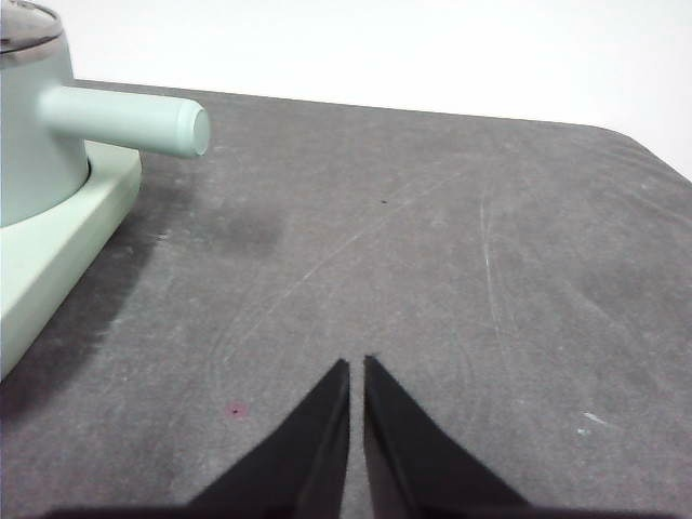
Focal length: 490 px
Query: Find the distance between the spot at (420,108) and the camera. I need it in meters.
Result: 0.702 meters
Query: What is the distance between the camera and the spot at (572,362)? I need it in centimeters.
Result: 30.3 centimeters
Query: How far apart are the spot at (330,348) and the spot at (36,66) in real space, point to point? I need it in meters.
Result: 0.217 meters
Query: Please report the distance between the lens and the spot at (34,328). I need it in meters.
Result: 0.237 meters
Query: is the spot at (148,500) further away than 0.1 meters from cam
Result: yes
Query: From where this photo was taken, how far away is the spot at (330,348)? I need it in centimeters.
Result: 29.1 centimeters
